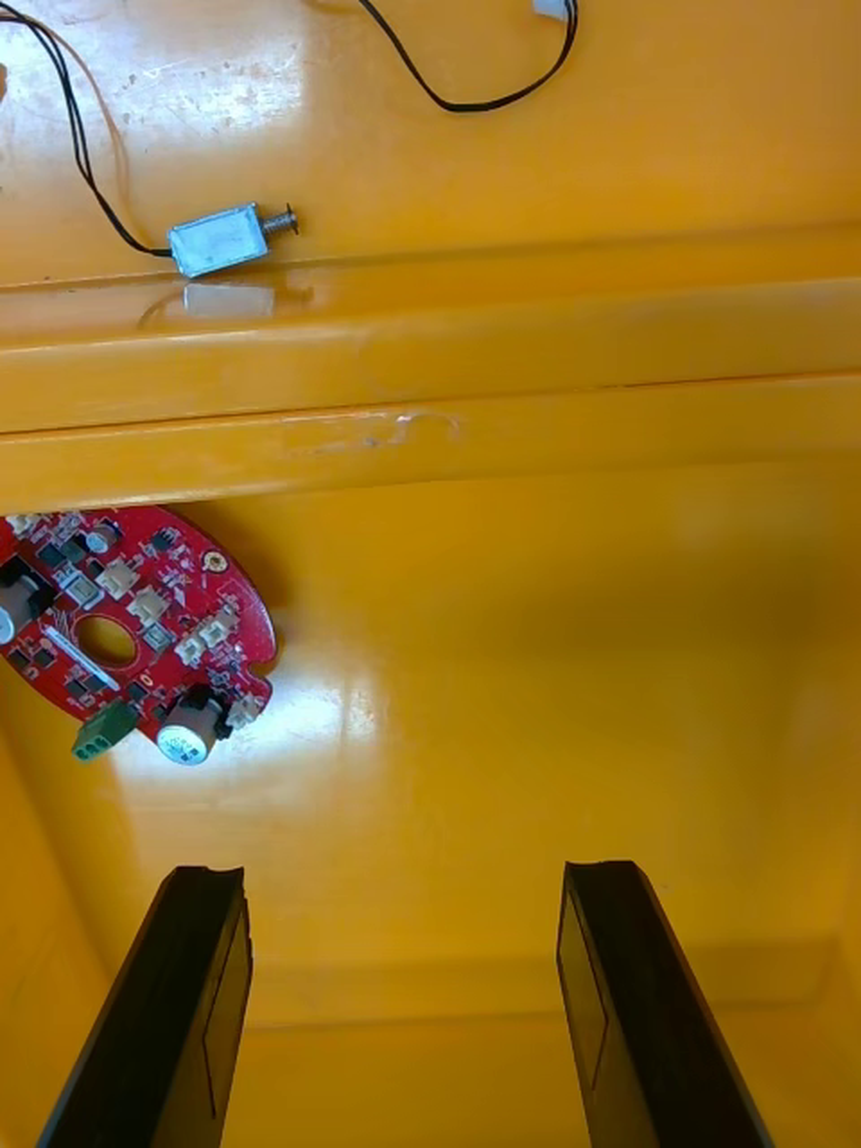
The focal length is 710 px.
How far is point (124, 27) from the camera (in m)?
0.150
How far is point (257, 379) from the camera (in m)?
0.118
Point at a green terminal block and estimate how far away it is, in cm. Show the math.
Pixel: (108, 727)
Edge pixels: (76, 756), (130, 707)
Size in pixels = sqrt((130 - 76)^2 + (756 - 707)^2) = 73 px
Physical size ≈ 2.1 cm
Depth = focal length * physical size / size in pixels = 710 * 2.1 / 73 = 20.4 cm
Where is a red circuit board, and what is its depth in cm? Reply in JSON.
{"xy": [187, 576], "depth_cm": 19.3}
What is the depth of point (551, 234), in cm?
16.7
